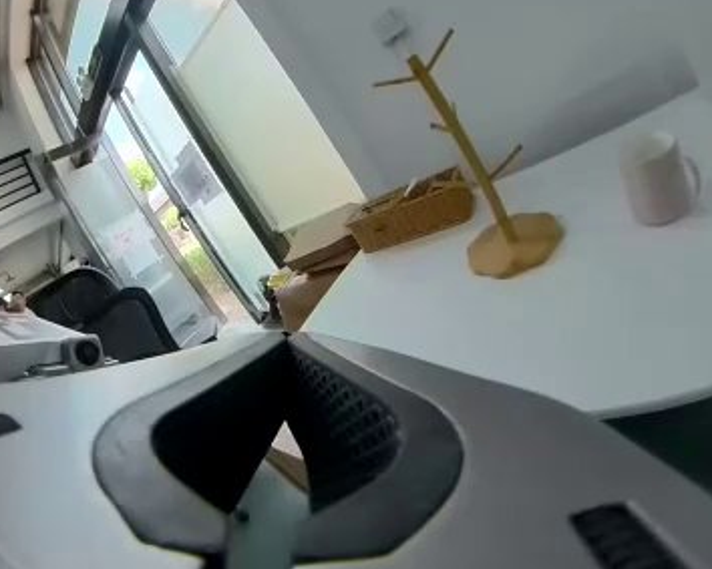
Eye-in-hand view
Can you tell how much farther the camera is from point <417, 222> than from the mug tree at <483, 175>?
A. 56cm B. 27cm

B

depth from camera for point <487, 131>
A. 77cm B. 170cm

A

Work out how far the mug tree at <483, 175> is from point <238, 187>.
A. 161cm B. 656cm C. 325cm

A

distance from camera to point <254, 31>?
A. 103cm B. 190cm

A

Between point <487, 131> and point <417, 222>, what's the distance?
A. 71cm B. 37cm

B

Camera distance of point <105, 268>?
A. 359cm B. 217cm

B

Depth reading at point <306, 264>?
A. 100cm B. 166cm

A

what depth is point <238, 187> at
A. 360cm B. 169cm

B

